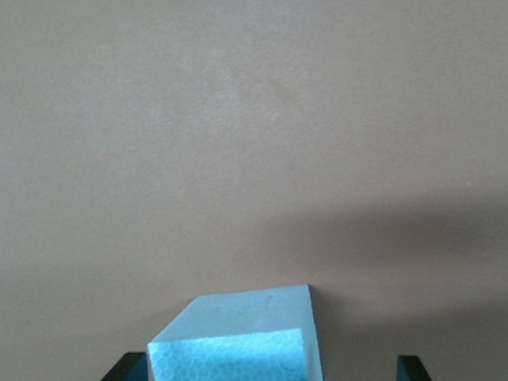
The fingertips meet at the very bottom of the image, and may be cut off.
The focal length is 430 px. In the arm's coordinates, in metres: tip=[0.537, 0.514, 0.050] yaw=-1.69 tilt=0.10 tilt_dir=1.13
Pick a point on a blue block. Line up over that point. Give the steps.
Blue block: pixel (237, 361)
Spot straight below the gripper: (275, 363)
Gap right in the image ≈ -0.012 m
Gap up in the image ≈ 0.008 m
Image right, in the arm's axes = (cos(yaw), sin(yaw)) = (cos(-1.69), sin(-1.69)) = (-0.119, -0.993)
Image up, in the arm's axes = (-sin(yaw), cos(yaw)) = (0.993, -0.119)
Move = gap right × image right + gap up × image up = -0.012 × (-0.119, -0.993) + 0.008 × (0.993, -0.119) = (0.009, 0.011) m
Goal = tip + move = (0.537, 0.514) + (0.009, 0.011) = (0.546, 0.525) m
Distance to move = √(0.009² + 0.011²) = 0.014 m
Lined up before the move (within 0.02 m)? 0.014 < 0.02, so yes
